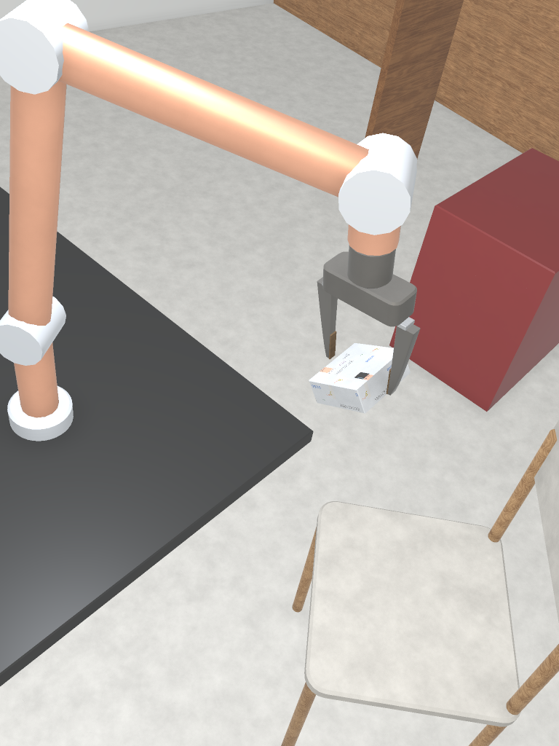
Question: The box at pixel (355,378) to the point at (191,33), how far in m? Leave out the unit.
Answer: 4.22

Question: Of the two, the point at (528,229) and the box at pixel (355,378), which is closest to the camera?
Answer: box at pixel (355,378)

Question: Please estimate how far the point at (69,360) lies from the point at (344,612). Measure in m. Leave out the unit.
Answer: 0.74

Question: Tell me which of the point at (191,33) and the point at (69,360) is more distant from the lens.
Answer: point at (191,33)

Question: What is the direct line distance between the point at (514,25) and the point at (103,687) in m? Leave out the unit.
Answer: 3.58

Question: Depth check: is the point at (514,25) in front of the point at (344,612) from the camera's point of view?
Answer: no

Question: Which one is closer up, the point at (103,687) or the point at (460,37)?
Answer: point at (103,687)

